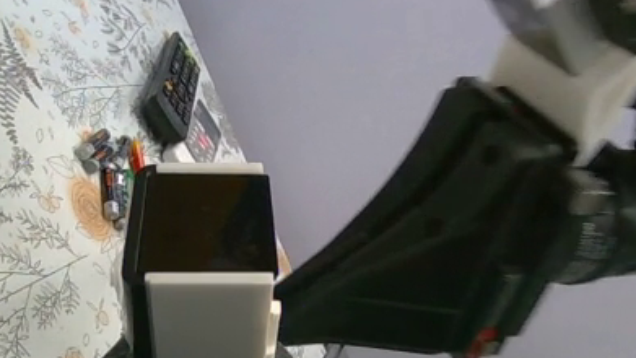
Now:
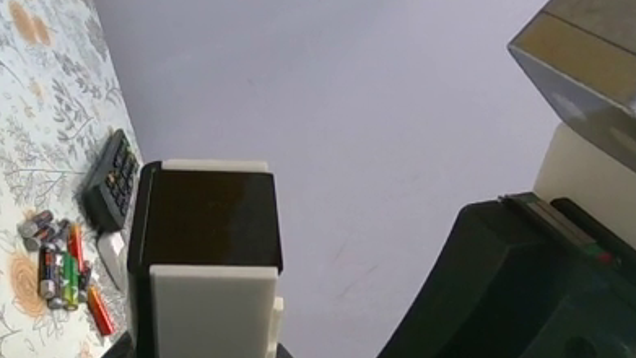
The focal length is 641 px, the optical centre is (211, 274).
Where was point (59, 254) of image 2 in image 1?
[120, 173]
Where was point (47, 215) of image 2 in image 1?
[104, 134]
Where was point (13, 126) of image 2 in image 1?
[58, 44]
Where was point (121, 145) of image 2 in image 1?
[177, 50]
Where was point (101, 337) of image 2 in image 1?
hidden
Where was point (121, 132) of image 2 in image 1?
[177, 35]
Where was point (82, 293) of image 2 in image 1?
hidden
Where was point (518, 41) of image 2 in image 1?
moved
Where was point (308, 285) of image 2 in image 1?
hidden
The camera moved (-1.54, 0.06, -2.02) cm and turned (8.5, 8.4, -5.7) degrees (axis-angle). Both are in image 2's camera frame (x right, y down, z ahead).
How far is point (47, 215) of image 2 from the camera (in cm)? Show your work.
Same point in image 1: (104, 134)
Lens distortion: small
With the camera's turn undone = (104, 134) rotated by (-8.5, -8.4, 5.7) degrees = (18, 213)
Parallax in x = 18 - 47 = -29 px
Pixels from centre = 18 - 211 = -193 px
Depth = (focal length * move right - pixels from centre * move ahead) / parallax = (641 * (-1.54) - (-193) * (-2.02)) / (-29) = (-987.14 - 389.86) / (-29) = -1377 / (-29) = 47.5 cm
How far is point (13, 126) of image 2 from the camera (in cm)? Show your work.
Same point in image 1: (58, 44)
Lens distortion: small
With the camera's turn undone = (58, 44) rotated by (-8.5, -8.4, 5.7) degrees = (-17, 121)
Parallax in x = -17 - 13 = -30 px
Pixels from centre = -17 - 211 = -228 px
Depth = (focal length * move right - pixels from centre * move ahead) / parallax = (641 * (-1.54) - (-228) * (-2.02)) / (-30) = (-987.14 - 460.56) / (-30) = -1447.7 / (-30) = 48.3 cm
